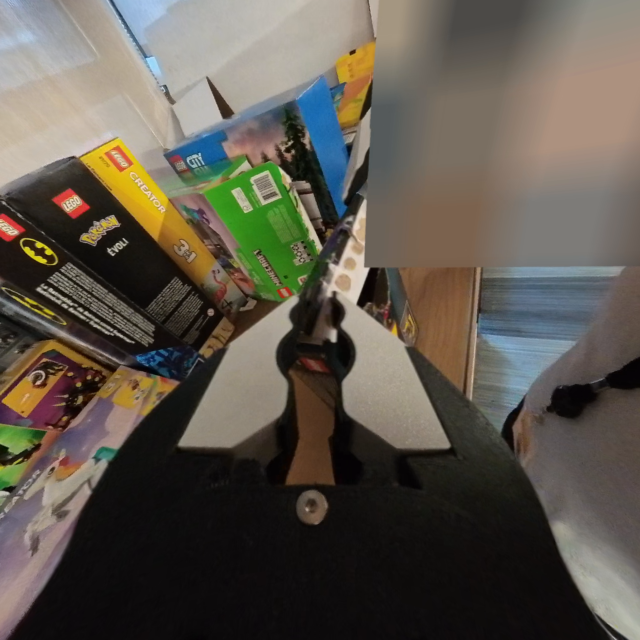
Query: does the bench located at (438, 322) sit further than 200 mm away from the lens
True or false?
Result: True
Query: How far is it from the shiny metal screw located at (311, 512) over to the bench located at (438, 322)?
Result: ~287 mm
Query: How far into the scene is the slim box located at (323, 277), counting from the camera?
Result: ~146 mm
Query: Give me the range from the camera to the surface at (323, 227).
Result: ~396 mm
